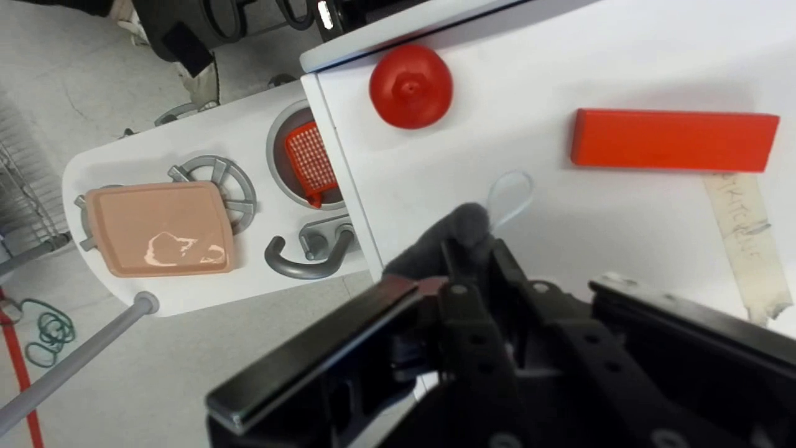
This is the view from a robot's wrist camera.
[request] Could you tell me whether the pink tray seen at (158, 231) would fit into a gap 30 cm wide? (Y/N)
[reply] Y
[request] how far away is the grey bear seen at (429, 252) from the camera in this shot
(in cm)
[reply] approximately 16.8 cm
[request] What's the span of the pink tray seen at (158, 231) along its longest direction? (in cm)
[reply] approximately 22.1 cm
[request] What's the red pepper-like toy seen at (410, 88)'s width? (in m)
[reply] approximately 0.038 m
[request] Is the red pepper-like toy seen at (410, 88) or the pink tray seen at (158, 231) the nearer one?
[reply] the red pepper-like toy
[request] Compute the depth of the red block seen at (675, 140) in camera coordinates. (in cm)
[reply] approximately 23.0 cm
